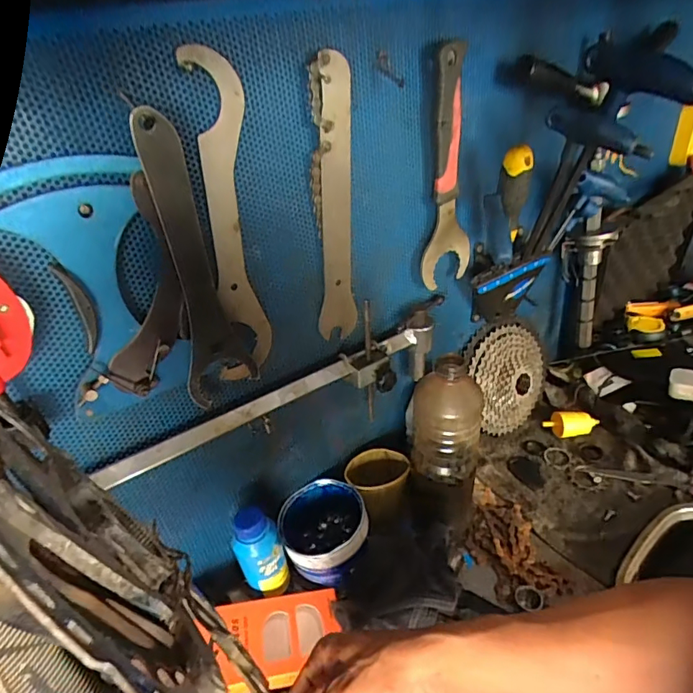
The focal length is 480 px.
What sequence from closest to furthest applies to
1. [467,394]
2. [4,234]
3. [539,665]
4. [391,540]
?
[4,234]
[539,665]
[467,394]
[391,540]

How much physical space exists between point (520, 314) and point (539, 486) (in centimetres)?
25.7

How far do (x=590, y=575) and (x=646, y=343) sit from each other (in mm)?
414

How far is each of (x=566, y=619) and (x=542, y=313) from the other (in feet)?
1.58

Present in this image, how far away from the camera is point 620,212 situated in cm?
70.2

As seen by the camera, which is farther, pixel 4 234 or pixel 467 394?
pixel 467 394

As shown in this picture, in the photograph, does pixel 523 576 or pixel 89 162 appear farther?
pixel 523 576

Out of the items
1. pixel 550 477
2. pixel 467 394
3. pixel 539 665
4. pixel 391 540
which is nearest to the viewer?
pixel 539 665

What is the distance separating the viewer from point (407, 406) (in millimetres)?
629

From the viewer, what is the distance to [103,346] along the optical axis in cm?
37.1

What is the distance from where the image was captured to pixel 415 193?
522mm

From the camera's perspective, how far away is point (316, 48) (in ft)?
1.29

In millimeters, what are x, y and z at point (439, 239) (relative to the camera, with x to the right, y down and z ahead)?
(105, -122, 541)

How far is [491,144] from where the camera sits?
0.56 meters

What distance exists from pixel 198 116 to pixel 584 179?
448 mm

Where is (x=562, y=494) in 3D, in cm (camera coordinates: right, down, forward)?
(29.6, 20.2, 65.3)

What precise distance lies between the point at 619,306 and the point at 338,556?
0.71 m

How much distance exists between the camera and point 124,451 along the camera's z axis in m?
0.43

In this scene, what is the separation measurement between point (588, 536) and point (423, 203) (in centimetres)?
45.2

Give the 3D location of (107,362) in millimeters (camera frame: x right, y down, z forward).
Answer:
(-189, 13, 377)

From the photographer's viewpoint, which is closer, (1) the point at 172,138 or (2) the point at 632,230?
(1) the point at 172,138

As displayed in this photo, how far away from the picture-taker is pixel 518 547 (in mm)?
590

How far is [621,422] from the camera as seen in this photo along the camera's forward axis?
2.389ft
